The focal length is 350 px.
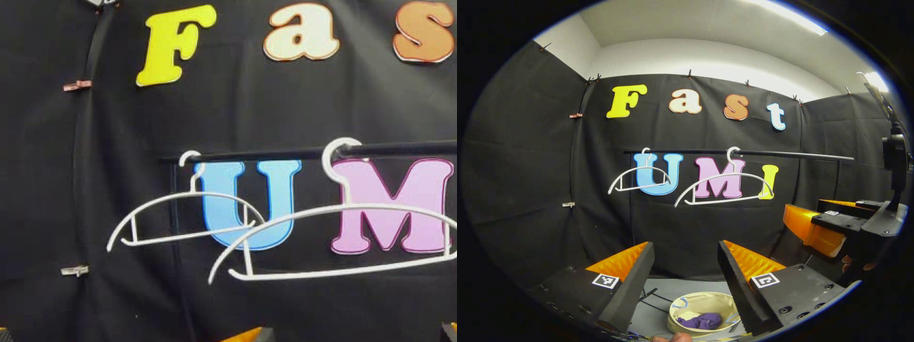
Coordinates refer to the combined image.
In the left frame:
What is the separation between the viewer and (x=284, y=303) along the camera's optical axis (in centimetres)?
97.2

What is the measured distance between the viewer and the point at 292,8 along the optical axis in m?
0.99

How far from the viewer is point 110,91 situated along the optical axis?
1.15 metres

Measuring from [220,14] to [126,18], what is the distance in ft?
1.26

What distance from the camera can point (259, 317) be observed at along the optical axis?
995 mm

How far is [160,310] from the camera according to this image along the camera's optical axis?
110.8 centimetres

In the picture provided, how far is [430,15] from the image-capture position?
0.86m

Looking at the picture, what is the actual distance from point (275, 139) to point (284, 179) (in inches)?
5.27

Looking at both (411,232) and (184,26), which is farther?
(184,26)

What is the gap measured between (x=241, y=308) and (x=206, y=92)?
76.4 centimetres

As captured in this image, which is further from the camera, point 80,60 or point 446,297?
point 80,60

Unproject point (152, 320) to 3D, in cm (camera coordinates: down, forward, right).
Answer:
(58.3, 111.5, -31.7)

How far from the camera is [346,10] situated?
3.101 feet

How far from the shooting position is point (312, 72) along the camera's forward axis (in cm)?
97.0

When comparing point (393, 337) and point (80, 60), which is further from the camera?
point (80, 60)

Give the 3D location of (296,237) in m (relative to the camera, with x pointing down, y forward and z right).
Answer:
(0.220, 0.962, 0.189)

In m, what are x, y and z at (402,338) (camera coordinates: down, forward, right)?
(0.620, 0.870, 0.503)

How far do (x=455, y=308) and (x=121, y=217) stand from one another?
114.2cm

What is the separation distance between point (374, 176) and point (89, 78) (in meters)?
1.07

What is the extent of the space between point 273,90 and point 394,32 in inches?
17.16

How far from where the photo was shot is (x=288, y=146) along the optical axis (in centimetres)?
97.9
